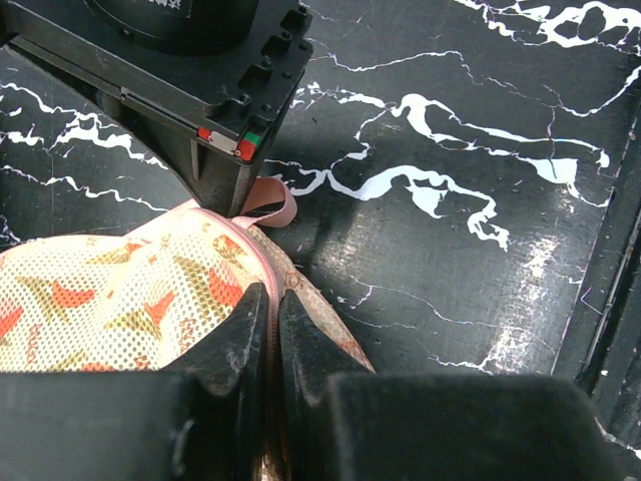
Estimate the camera's range to point x=487, y=111.
A. 0.231 metres B. 0.403 metres C. 0.132 metres D. 0.703 metres
A
Depth reading at point x=614, y=301?
A. 0.135 metres B. 0.326 metres C. 0.210 metres D. 0.507 metres
C
Distance of point x=505, y=140 from the lens?
A. 0.135 metres B. 0.227 metres
B
Estimate how far point x=598, y=105 lies from point x=614, y=301 in the physical scene.
A. 0.250 metres B. 0.094 metres C. 0.153 metres
B
What distance is point x=358, y=244 from the camera at?
A. 0.996 metres B. 0.234 metres C. 0.483 metres D. 2.056 metres
B
